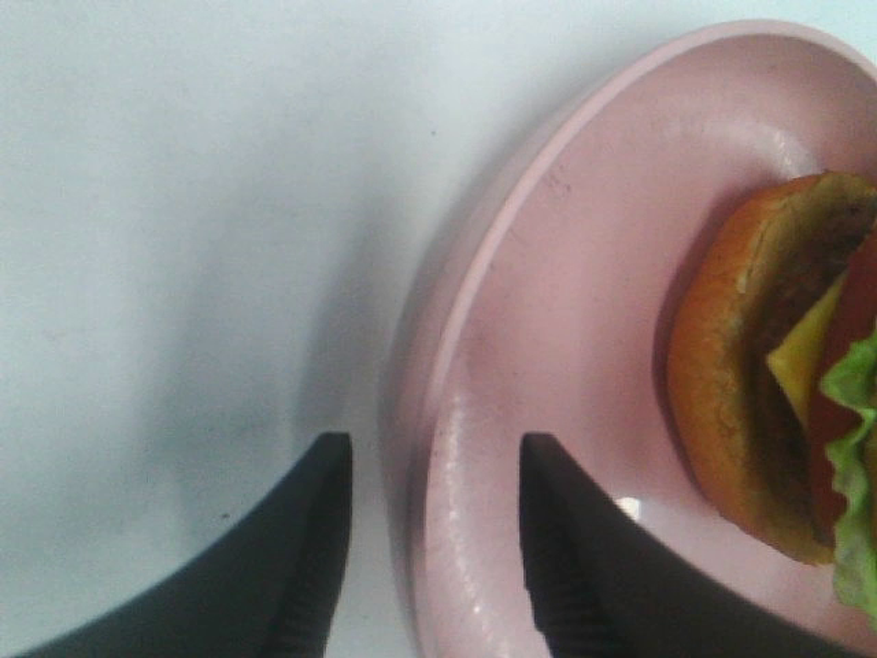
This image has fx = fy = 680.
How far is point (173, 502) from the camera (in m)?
0.126
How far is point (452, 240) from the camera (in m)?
0.155
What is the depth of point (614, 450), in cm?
17.6
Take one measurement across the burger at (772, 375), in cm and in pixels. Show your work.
Physical size ≈ 8.9 cm
Opposite edges: (772, 187), (772, 546)
Size in pixels = 546 - 187 = 359 px
